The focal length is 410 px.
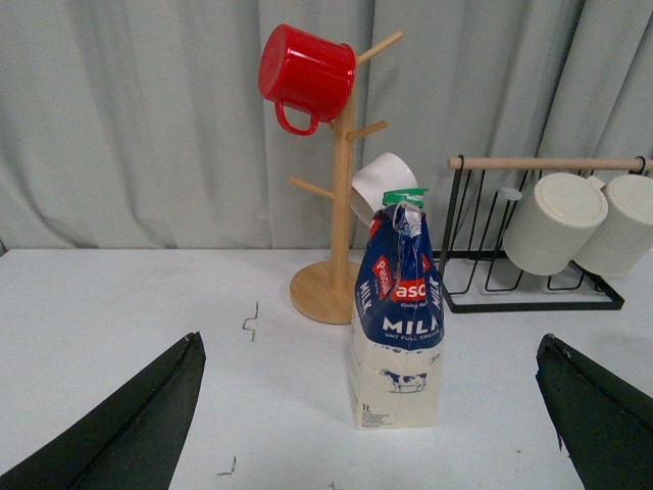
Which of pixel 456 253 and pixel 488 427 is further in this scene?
pixel 456 253

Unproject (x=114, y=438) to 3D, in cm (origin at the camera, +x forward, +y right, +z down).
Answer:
(6.6, -3.5, 3.1)

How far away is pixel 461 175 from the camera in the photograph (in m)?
0.484

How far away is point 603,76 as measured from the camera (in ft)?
1.566

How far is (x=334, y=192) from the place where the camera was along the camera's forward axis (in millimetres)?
457

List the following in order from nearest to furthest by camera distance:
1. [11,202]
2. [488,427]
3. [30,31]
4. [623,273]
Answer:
[488,427]
[30,31]
[623,273]
[11,202]

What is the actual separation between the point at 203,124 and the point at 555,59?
0.434m

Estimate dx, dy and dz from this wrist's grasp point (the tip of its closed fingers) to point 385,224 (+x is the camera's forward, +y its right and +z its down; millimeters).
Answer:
(204, 35, -42)

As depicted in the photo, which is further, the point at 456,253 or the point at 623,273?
the point at 456,253

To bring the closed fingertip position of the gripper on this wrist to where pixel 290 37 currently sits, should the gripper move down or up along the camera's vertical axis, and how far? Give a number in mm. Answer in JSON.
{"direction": "up", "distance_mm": 206}

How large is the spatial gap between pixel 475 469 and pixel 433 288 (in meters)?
0.168

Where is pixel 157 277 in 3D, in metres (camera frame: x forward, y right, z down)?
(0.572, -0.238, 0.036)

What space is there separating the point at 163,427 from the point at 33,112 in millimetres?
563

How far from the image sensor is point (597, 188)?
1.449 ft

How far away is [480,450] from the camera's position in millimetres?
353

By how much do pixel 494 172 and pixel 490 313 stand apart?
7.24 inches

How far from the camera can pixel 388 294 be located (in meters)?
0.298

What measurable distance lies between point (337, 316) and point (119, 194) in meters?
0.342

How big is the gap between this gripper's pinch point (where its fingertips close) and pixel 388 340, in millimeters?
212

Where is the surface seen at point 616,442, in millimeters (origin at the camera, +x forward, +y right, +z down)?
(76, 55, 36)

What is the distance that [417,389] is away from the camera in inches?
13.24

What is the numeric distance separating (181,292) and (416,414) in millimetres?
342

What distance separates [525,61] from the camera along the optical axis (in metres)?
0.476

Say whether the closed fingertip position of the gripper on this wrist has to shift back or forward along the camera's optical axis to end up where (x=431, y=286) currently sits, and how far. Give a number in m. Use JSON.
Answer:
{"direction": "forward", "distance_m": 0.191}

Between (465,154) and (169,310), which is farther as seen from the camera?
(465,154)

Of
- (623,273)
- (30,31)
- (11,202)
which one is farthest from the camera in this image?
(11,202)

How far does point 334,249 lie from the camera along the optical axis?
0.496m
